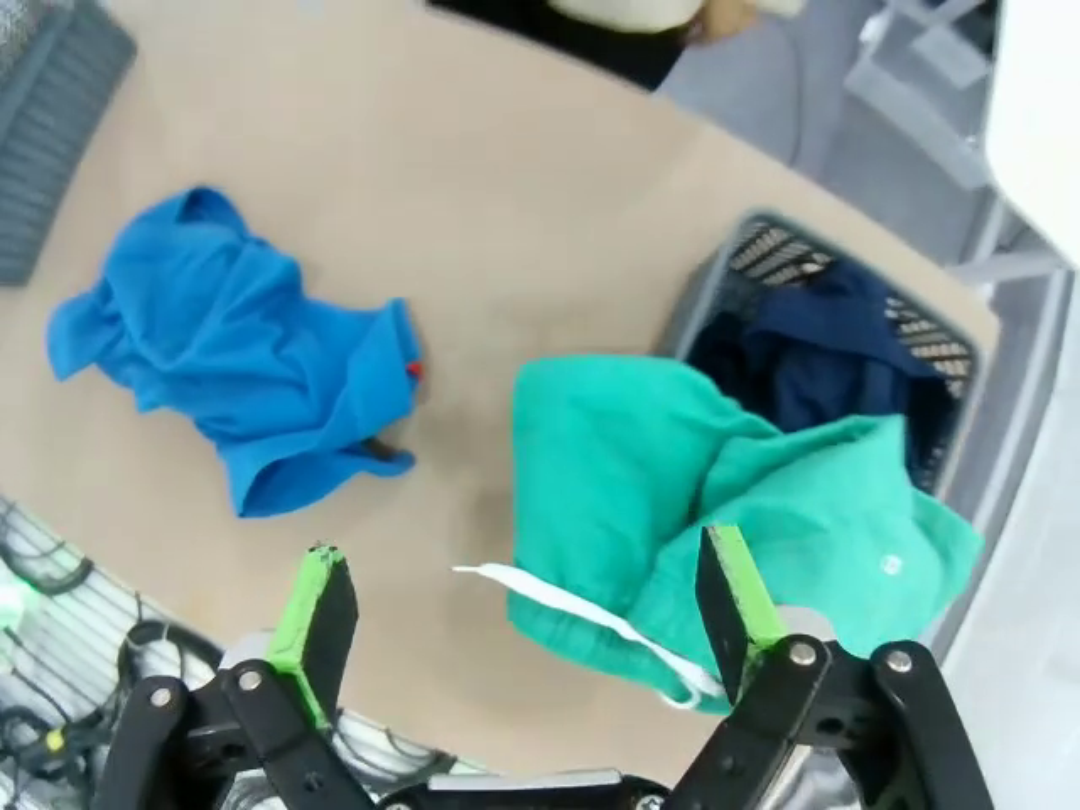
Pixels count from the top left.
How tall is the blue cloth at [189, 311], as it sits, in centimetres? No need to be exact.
The blue cloth at [189, 311] rises 11cm from the table.
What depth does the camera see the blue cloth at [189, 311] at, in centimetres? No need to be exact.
From the viewpoint of this photo, the blue cloth at [189, 311] is 40cm away.
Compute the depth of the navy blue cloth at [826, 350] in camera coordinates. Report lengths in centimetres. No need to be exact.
From where the picture was taken, the navy blue cloth at [826, 350] is about 35cm away.
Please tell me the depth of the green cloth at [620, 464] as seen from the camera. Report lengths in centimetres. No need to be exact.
The estimated depth of the green cloth at [620, 464] from the camera is 34cm.
